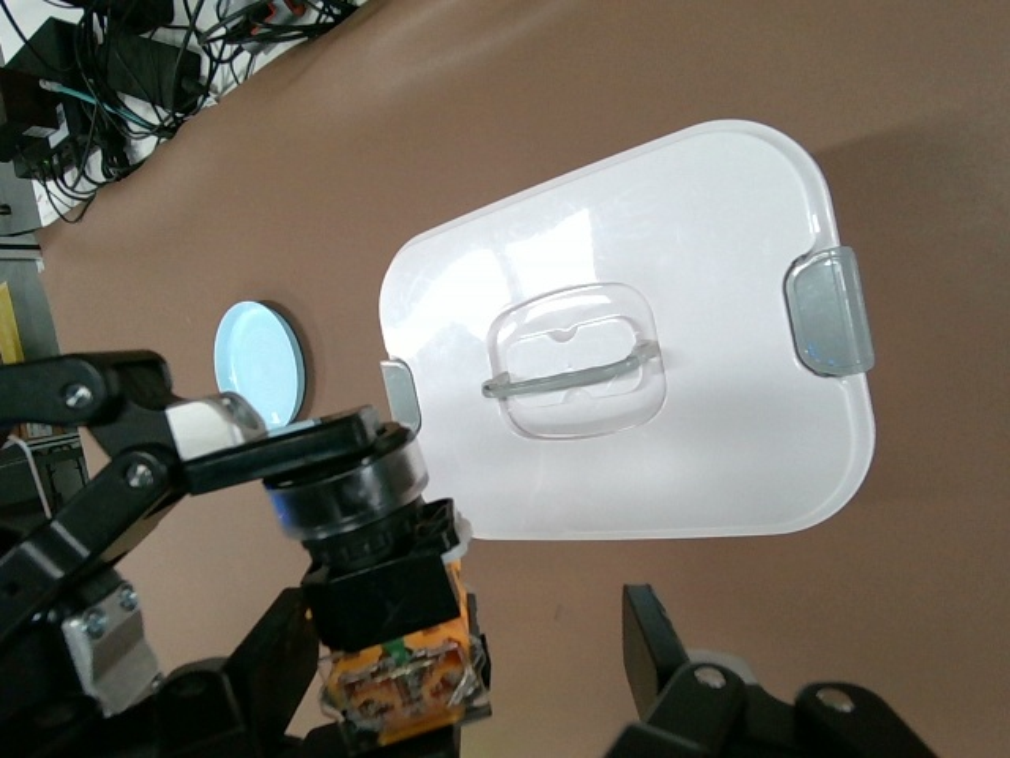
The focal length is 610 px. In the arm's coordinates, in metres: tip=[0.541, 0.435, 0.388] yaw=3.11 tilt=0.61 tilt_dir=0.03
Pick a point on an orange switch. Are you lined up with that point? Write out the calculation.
Orange switch: pixel (385, 610)
Where the gripper would land if lowered straight down: (468, 604)
Offset right in the image ≈ 0.008 m (measured in the arm's xy plane; from this camera angle, the point appears left of the landing spot)
Offset up in the image ≈ 0.018 m
Image right, in the arm's axes = (cos(yaw), sin(yaw)) = (cos(3.11), sin(3.11)) = (-1.000, 0.032)
Image up, in the arm's axes = (-sin(yaw), cos(yaw)) = (-0.032, -1.000)
Move = offset right * image right + offset up * image up = 0.008 * (-1.000, 0.032) + 0.018 * (-0.032, -1.000) = (-0.009, -0.018) m
Goal = tip + move = (0.541, 0.435) + (-0.009, -0.018) = (0.532, 0.417) m
Length of the move = sqrt((-0.009)^2 + (-0.018)^2) = 0.02012 m
Lined up (within 0.02 m)? 0.02012 >= 0.02, so no
